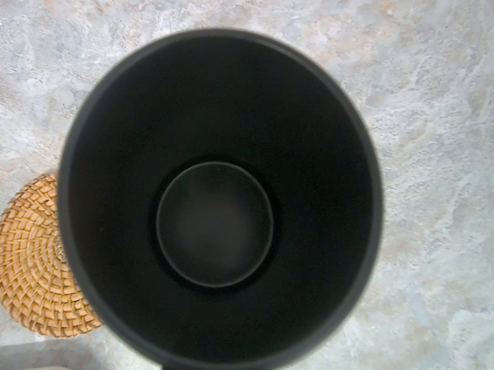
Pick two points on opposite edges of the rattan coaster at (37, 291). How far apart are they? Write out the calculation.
Real size ≈ 9.6 cm
Edges: (14, 197), (57, 336)
Size in pixels = √((57 − 14)² + (336 − 197)²) = 145 px
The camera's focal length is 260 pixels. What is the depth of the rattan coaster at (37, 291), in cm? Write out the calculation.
Distance from the camera = focal length × real size ÷ size in pixels = 260 × 9.6 ÷ 145 = 17.2 cm
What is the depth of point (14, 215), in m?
0.183
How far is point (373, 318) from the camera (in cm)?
17.6
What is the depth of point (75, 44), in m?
0.207
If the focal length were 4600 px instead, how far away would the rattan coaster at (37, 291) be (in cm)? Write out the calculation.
Distance from the camera = focal length × real size ÷ size in pixels = 4600 × 9.6 ÷ 145 = 304.6 cm
